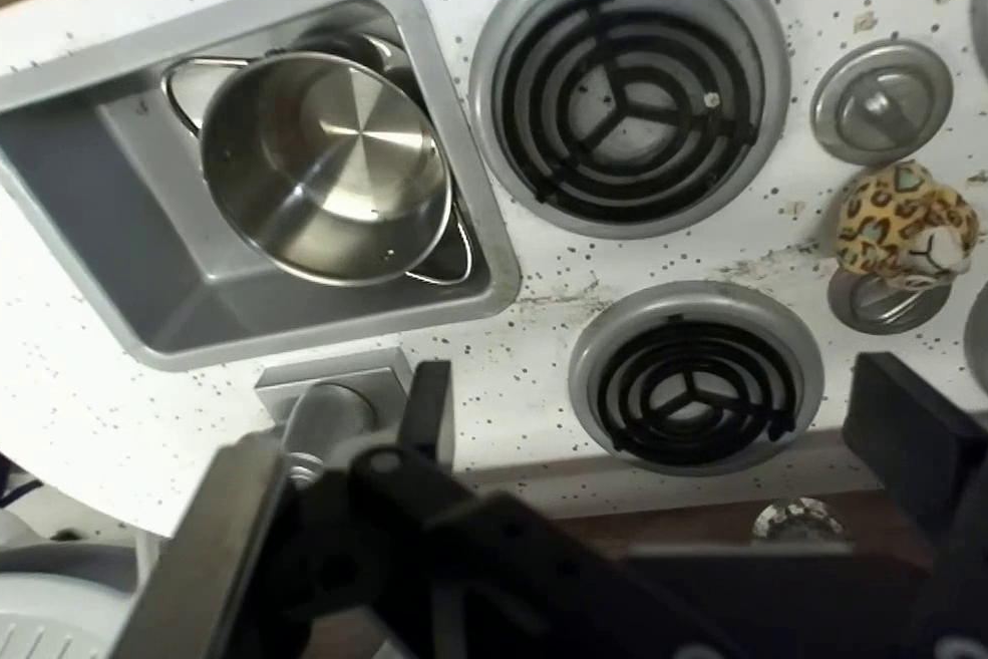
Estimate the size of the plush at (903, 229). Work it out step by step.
Real size ~ 5.5 cm
Opposite edges: (885, 285), (925, 167)
Size in the image = sqrt((925 - 885)**2 + (285 - 167)**2) = 125 px
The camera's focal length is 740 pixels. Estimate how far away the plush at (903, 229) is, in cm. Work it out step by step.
Depth = focal length * real size / size in the image = 740 * 5.5 / 125 = 32.6 cm
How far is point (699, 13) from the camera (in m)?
0.29
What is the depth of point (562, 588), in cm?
7.9
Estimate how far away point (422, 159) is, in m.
0.37
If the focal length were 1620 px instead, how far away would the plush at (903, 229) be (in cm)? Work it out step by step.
Depth = focal length * real size / size in the image = 1620 * 5.5 / 125 = 71.3 cm
